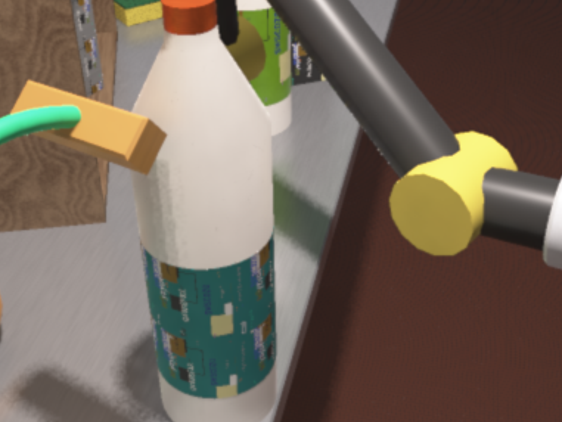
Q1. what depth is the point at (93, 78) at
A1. 99.4 centimeters

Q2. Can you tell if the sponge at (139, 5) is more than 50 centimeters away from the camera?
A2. yes

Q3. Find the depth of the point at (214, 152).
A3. 45.1 centimeters

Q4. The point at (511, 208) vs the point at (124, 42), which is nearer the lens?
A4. the point at (511, 208)

